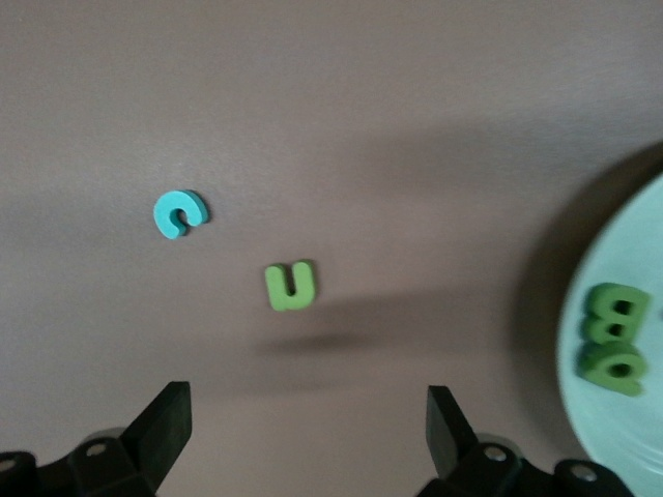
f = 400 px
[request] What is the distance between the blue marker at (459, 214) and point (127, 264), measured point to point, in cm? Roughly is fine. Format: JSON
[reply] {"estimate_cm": null}
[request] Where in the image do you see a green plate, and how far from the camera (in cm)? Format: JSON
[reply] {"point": [631, 413], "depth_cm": 21}
